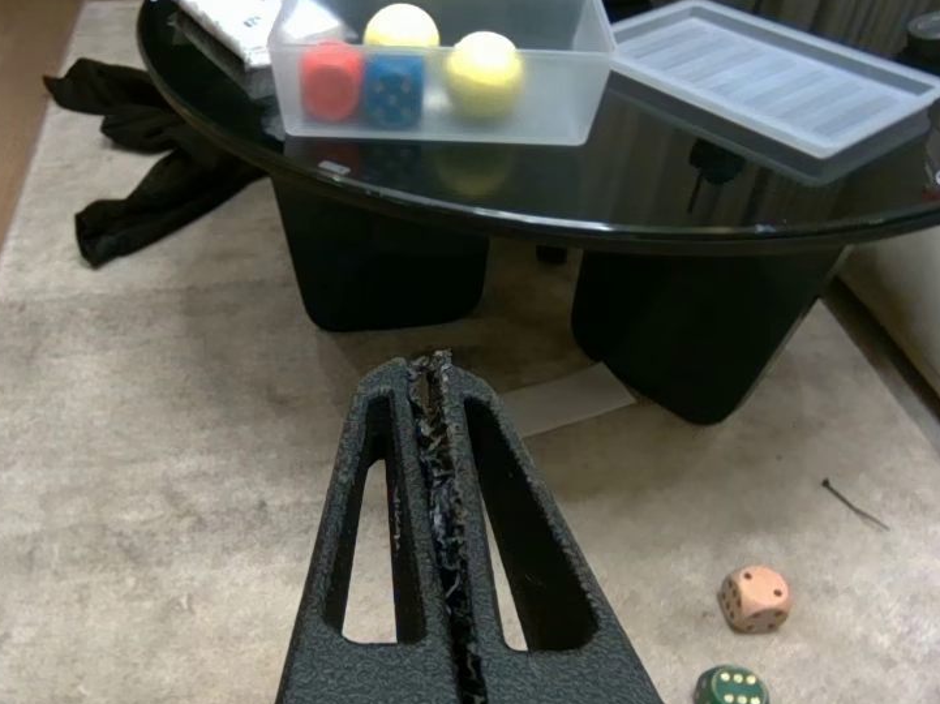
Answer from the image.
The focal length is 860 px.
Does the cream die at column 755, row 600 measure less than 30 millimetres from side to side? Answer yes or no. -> No.
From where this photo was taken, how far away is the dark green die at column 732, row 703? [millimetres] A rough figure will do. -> 713 millimetres.
